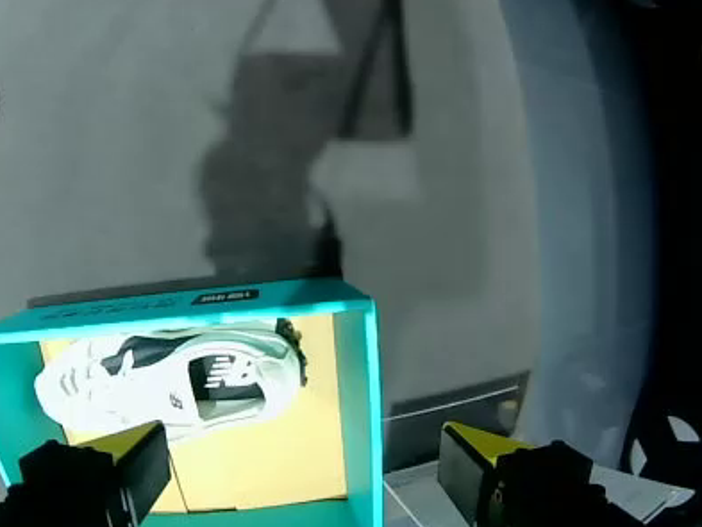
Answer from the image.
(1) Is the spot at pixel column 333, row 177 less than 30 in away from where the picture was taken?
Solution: yes
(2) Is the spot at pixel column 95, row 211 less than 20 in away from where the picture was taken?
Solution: yes
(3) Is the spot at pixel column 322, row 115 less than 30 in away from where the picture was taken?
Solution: yes
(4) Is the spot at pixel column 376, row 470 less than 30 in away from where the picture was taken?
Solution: yes
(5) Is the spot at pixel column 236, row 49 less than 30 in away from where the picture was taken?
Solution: yes
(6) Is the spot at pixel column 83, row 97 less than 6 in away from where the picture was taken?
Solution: no
